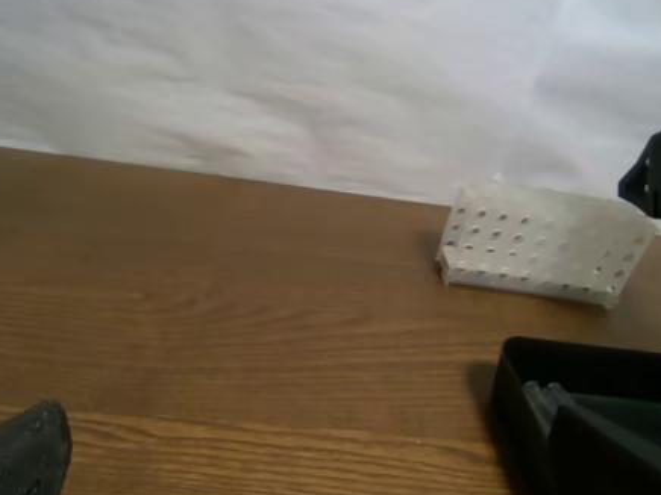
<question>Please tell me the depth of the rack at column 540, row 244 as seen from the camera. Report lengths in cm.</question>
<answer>~48.3 centimeters.</answer>
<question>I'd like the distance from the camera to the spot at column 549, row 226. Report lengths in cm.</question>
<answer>~47.4 centimeters.</answer>
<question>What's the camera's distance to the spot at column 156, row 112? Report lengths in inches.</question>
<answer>~22.7 inches.</answer>
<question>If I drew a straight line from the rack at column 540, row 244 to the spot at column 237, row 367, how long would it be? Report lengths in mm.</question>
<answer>~316 millimeters.</answer>
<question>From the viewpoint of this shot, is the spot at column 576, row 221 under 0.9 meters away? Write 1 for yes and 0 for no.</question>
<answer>1</answer>
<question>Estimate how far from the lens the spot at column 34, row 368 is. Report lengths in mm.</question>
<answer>~307 millimeters.</answer>
